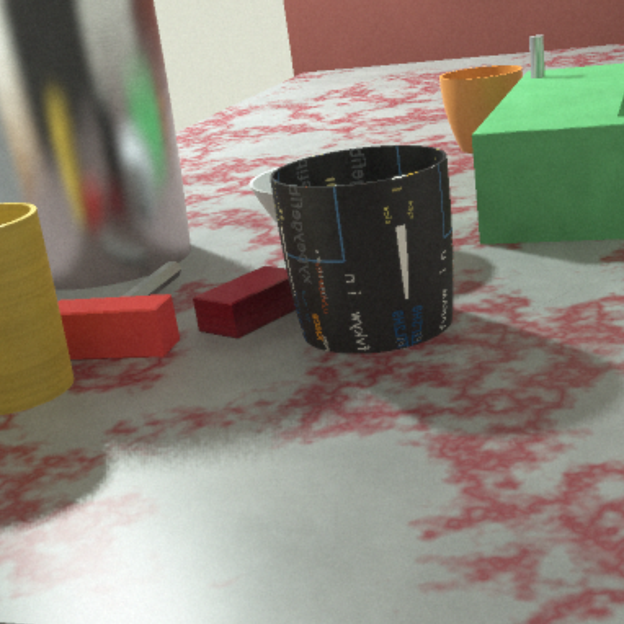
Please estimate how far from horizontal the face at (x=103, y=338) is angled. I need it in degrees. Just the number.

90

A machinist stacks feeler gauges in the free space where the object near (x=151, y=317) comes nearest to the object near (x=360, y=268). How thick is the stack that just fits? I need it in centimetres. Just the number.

5.3

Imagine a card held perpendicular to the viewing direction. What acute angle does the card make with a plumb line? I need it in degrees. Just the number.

19

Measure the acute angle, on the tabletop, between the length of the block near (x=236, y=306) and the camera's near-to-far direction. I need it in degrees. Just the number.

44

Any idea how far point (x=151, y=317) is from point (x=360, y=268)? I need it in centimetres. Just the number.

9.5

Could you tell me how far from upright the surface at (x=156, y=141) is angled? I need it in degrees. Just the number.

2

